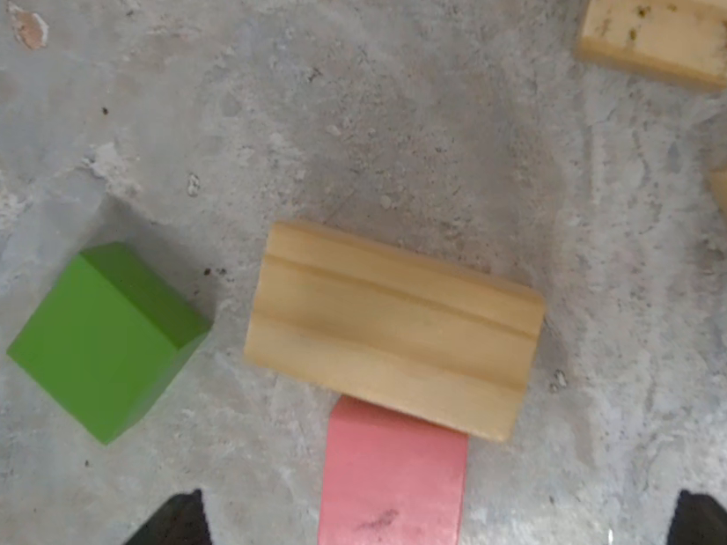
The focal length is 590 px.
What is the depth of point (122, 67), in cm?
14.3
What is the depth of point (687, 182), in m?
0.131
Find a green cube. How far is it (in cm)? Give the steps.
Location: (106, 340)
Endpoints: (52, 286), (163, 390)
Size in pixels = √((163 - 52)² + (390 - 286)²) = 152 px
Real size ≈ 3.3 cm
Distance = focal length · real size / size in pixels = 590 · 3.3 / 152 = 12.8 cm
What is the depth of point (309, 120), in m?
0.139
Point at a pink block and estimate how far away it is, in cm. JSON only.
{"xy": [392, 485], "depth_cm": 12.8}
